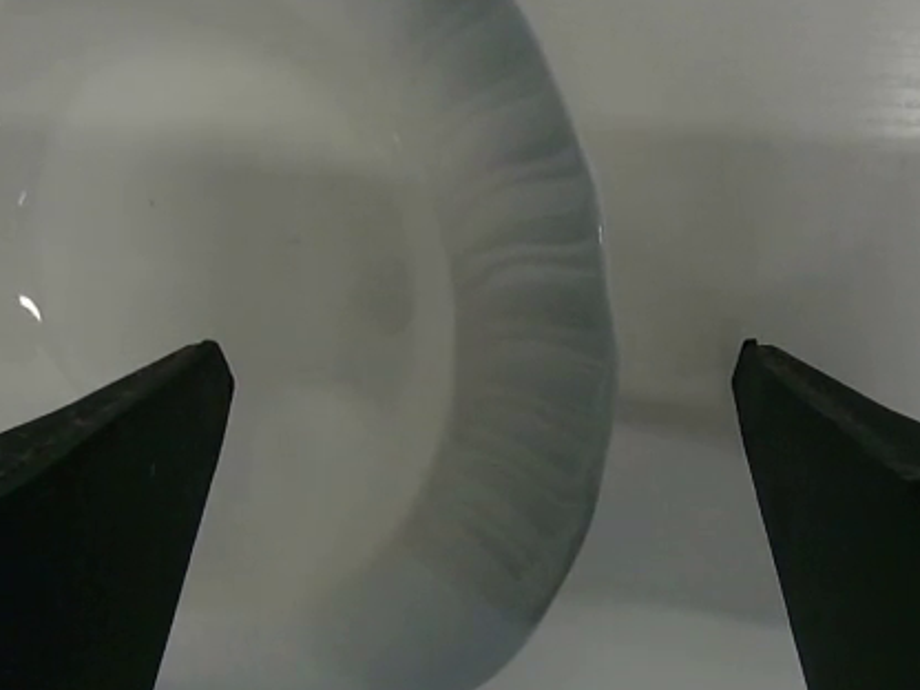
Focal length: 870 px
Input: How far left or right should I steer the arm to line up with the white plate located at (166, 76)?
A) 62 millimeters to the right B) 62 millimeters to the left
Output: B
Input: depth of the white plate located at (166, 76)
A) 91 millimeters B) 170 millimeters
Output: B
